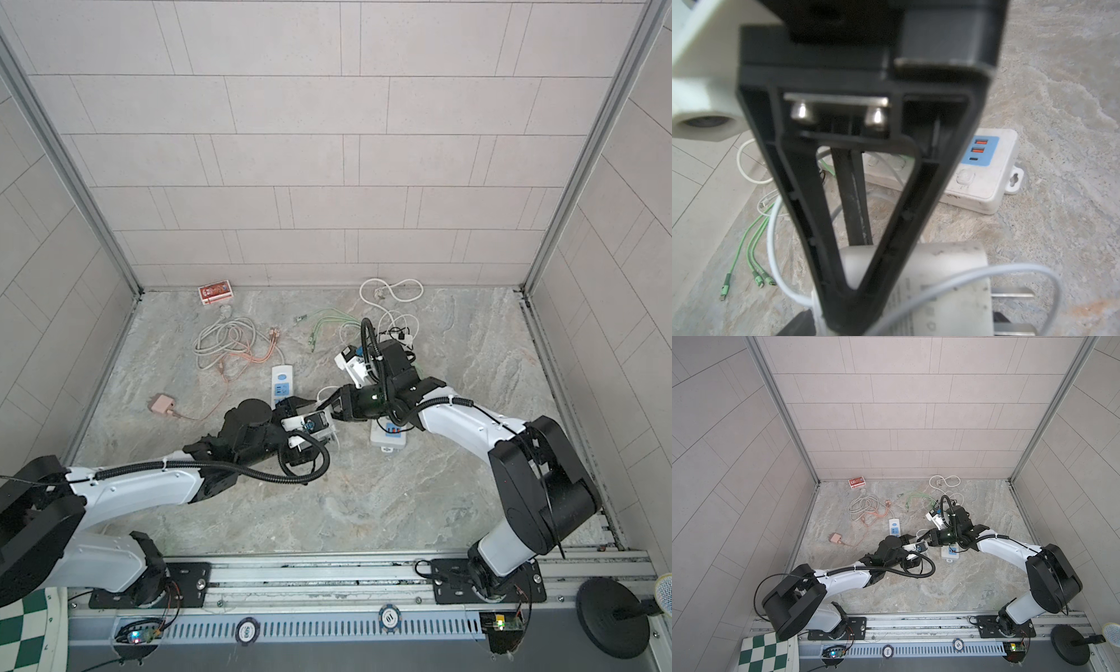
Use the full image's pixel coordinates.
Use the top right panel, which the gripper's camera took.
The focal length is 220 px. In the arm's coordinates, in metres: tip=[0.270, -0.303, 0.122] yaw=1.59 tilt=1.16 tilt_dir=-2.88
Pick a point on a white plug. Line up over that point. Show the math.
White plug: at (955, 256)
Going straight down, the gripper lands at: (896, 322)
Gap right in the image ≈ 0.034 m
Gap up in the image ≈ 0.014 m
Image right, in the arm's axes = (cos(yaw), sin(yaw)) = (cos(1.59), sin(1.59)) = (-0.019, 1.000)
Image up, in the arm's axes = (-sin(yaw), cos(yaw)) = (-1.000, -0.019)
Move = gap right · image right + gap up · image up = 0.034 · (-0.019, 1.000) + 0.014 · (-1.000, -0.019) = (-0.015, 0.034) m
Goal = tip + move = (0.270, -0.303) + (-0.015, 0.034) = (0.255, -0.269) m
Length of the move = √((-0.015)² + 0.034²) = 0.037 m
Lined up before the move (within 0.02 m)? 0.037 ≥ 0.02, so no
